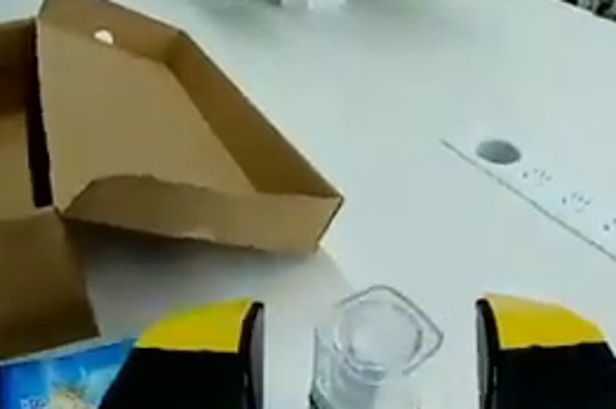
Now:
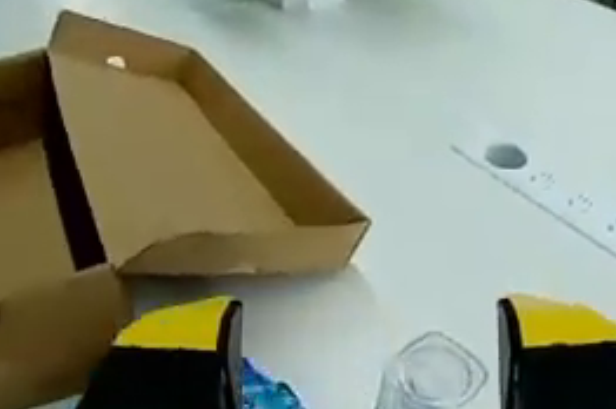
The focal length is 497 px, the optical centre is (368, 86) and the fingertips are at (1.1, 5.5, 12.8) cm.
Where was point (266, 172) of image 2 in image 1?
[237, 143]
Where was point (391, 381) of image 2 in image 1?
[326, 343]
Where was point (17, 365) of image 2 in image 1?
out of view
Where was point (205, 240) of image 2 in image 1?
[153, 190]
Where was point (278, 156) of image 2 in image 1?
[251, 127]
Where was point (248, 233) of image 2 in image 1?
[198, 187]
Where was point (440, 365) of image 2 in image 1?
[384, 322]
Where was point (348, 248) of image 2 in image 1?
[319, 227]
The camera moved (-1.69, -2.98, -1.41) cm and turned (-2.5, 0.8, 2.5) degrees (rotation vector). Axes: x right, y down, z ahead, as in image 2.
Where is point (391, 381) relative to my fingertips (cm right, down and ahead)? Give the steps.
Match in image 1: (326, 343)
Lens distortion: too large to triangulate
Estimated depth ≈ 14.0 cm
Right of the camera ≈ 0.7 cm
Down from the camera ≈ 9.6 cm
Offset = (right, down, depth) - fingertips = (0.7, 9.6, 14.0) - (1.1, 5.5, 12.8) = (-0.4, 4.1, 1.2) cm
Would closing now pinch that exact spot? no
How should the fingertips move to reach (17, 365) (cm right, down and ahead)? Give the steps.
Match in image 1: out of view, so can't triangulate
Estimated depth ≈ 17.1 cm
Right of the camera ≈ -17.5 cm
Down from the camera ≈ 13.9 cm
Offset = (right, down, depth) - fingertips = (-17.5, 13.9, 17.1) - (1.1, 5.5, 12.8) = (-18.6, 8.4, 4.3) cm
Would closing now pinch that exact spot? no
